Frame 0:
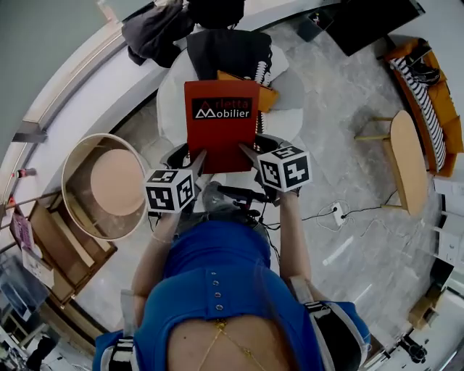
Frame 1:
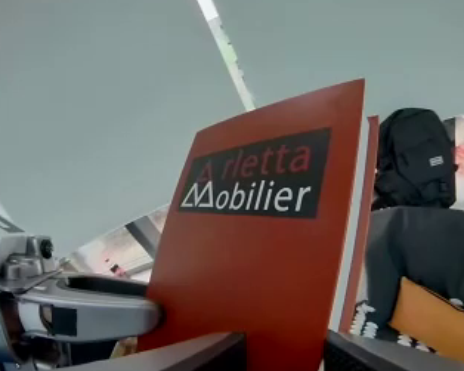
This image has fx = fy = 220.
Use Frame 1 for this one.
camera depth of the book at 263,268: 0.116 meters
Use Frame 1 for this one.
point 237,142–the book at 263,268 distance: 0.094 meters
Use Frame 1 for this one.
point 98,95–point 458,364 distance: 1.171 meters
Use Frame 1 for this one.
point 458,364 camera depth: 0.034 meters
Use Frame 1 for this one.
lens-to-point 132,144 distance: 0.982 meters
